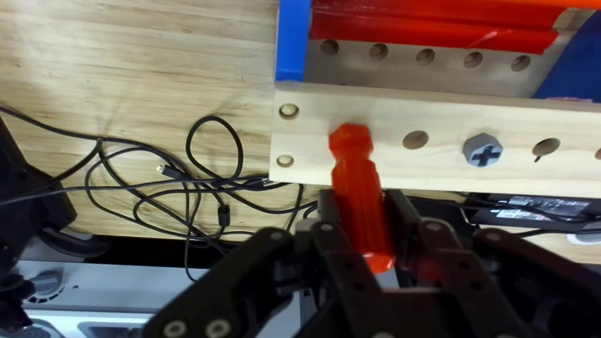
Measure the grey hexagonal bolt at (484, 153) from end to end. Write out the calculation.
Physical size: about 2.0 cm
Edge pixels: (476, 135), (489, 165)
Apparent size = sqrt((489 - 476)^2 + (165 - 135)^2) = 33 px
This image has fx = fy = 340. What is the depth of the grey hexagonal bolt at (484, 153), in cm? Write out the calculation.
Depth = focal length * physical size / apparent size = 340 * 2.0 / 33 = 20.6 cm
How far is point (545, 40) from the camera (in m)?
0.274
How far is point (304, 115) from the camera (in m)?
0.189
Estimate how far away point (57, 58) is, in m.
0.288
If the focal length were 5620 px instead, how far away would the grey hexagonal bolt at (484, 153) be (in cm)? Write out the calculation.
Depth = focal length * physical size / apparent size = 5620 * 2.0 / 33 = 340.6 cm
